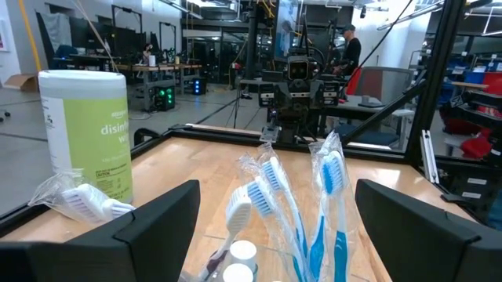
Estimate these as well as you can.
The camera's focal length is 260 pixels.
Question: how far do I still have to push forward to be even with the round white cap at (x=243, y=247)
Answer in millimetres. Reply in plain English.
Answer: Along the tool axis, the round white cap at (x=243, y=247) sits beyond the tool tip by 74mm.

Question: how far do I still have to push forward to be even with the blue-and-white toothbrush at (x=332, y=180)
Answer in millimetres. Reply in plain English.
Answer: Along the tool axis, the blue-and-white toothbrush at (x=332, y=180) sits beyond the tool tip by 53mm.

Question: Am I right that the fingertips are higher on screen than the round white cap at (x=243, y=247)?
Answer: Yes.

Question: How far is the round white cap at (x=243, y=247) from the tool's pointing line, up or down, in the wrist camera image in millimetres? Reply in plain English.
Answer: To line the gripper up with the round white cap at (x=243, y=247) in its own frame, it must move 100mm down.

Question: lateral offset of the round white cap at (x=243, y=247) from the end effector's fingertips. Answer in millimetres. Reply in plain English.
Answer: To be in line with the round white cap at (x=243, y=247), the fingertips should slide 18mm to the left.

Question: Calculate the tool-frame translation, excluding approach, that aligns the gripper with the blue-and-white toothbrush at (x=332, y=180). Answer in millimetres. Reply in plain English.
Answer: To line the gripper up with the blue-and-white toothbrush at (x=332, y=180) in its own frame, it should move 42mm to the right and 25mm down.

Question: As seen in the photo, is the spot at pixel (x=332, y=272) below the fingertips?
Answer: Yes.

